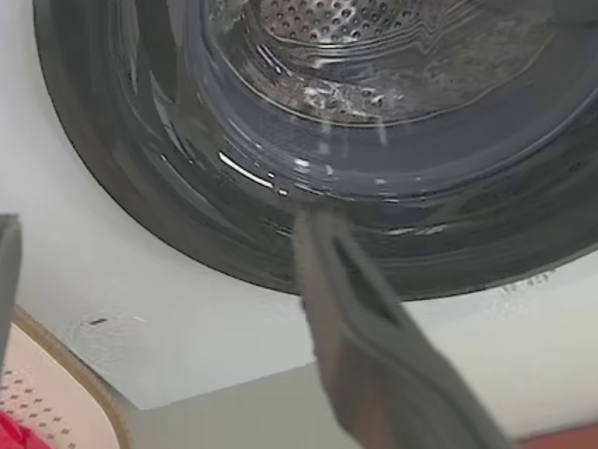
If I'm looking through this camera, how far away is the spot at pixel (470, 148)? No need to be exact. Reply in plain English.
Measured from the camera, the spot at pixel (470, 148) is 63 centimetres away.
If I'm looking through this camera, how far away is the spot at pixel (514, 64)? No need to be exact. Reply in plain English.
Measured from the camera, the spot at pixel (514, 64) is 58 centimetres away.
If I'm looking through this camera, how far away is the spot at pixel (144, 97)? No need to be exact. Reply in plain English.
Measured from the camera, the spot at pixel (144, 97) is 54 centimetres away.
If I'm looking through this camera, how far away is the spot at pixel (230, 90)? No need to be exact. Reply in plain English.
Measured from the camera, the spot at pixel (230, 90) is 58 centimetres away.
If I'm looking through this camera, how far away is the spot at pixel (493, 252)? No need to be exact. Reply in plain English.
Measured from the camera, the spot at pixel (493, 252) is 65 centimetres away.
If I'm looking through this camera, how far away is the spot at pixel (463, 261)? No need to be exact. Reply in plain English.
Measured from the camera, the spot at pixel (463, 261) is 65 centimetres away.
